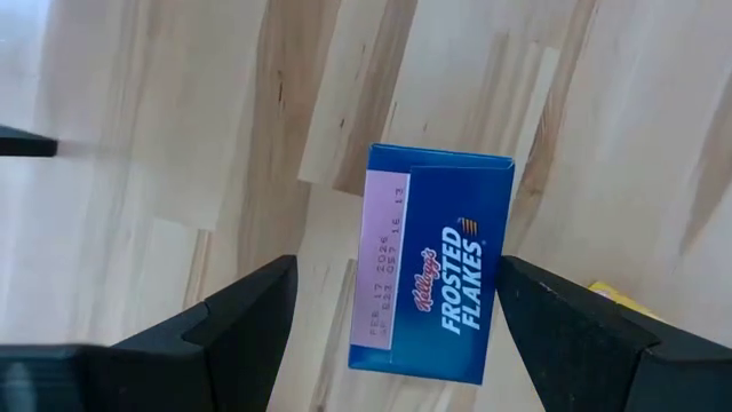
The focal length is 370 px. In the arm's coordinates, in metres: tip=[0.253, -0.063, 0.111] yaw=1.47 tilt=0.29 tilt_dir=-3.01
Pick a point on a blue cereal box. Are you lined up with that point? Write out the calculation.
Blue cereal box: at (435, 275)
Going straight down, the gripper lands at: (402, 273)
Gap right in the picture ≈ 0.009 m
Gap up in the picture ≈ 0.000 m
Picture right, in the arm's axes = (cos(yaw), sin(yaw)) = (cos(1.47), sin(1.47)) = (0.101, 0.995)
Picture up, in the arm's axes = (-sin(yaw), cos(yaw)) = (-0.995, 0.101)
Move = gap right * picture right + gap up * picture up = 0.009 * (0.101, 0.995) + 0.000 * (-0.995, 0.101) = (0.001, 0.009) m
Goal = tip + move = (0.253, -0.063) + (0.001, 0.009) = (0.254, -0.054) m
Length of the move = sqrt(0.001^2 + 0.009^2) = 0.009 m
Lined up (within 0.02 m)? 0.009 < 0.02, so yes
